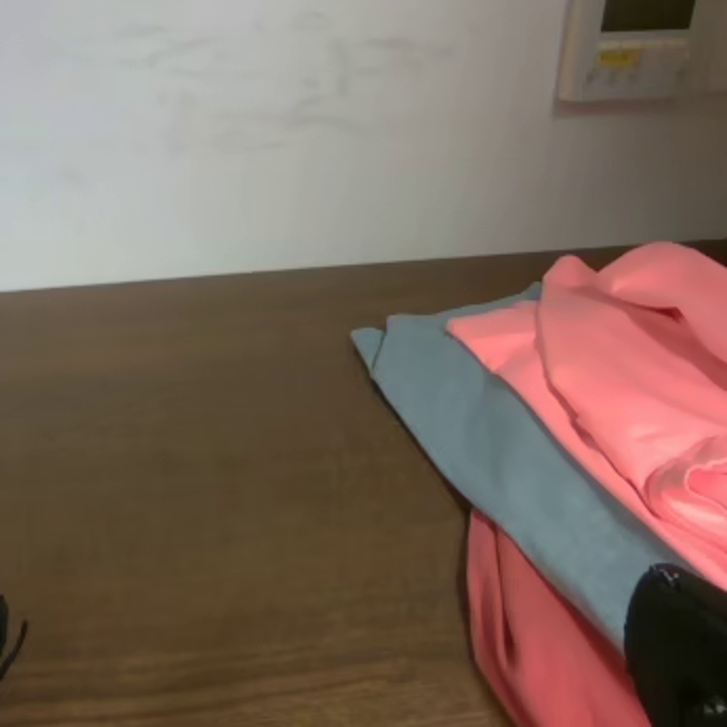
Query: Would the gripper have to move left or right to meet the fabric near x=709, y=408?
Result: right
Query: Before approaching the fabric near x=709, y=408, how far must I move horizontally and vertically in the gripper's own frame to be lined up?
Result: right 21.1 cm, down 10.9 cm
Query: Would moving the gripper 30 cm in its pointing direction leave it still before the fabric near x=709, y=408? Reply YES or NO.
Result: NO
